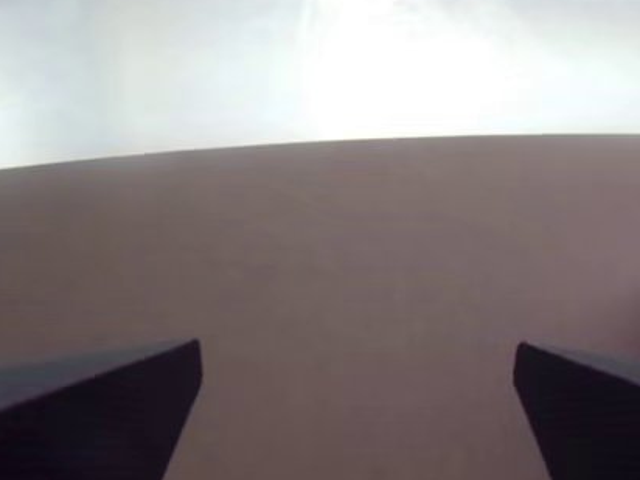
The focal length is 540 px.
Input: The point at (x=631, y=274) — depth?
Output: 476 mm
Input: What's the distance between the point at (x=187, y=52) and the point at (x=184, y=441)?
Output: 408 mm
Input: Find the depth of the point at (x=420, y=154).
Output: 545 mm
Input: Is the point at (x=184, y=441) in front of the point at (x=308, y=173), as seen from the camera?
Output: yes
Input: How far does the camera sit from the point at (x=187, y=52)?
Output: 553 mm
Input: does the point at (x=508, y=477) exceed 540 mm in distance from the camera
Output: no
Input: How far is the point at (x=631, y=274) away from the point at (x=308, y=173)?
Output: 341 mm
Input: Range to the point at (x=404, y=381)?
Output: 385 mm
